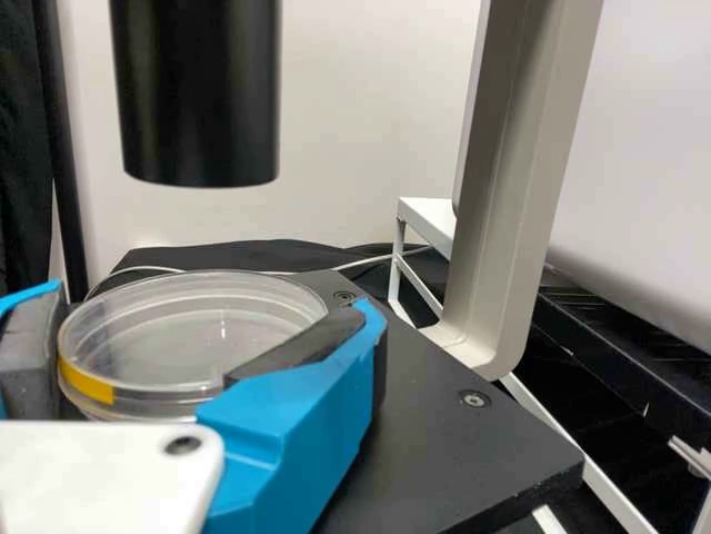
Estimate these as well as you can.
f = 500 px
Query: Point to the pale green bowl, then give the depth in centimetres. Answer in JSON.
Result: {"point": null, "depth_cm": null}
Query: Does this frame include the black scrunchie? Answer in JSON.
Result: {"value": false}
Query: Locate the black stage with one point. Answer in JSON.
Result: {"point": [456, 450]}
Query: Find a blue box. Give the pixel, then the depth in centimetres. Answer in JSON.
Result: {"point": null, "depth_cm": null}
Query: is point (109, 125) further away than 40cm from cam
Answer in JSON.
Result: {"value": true}
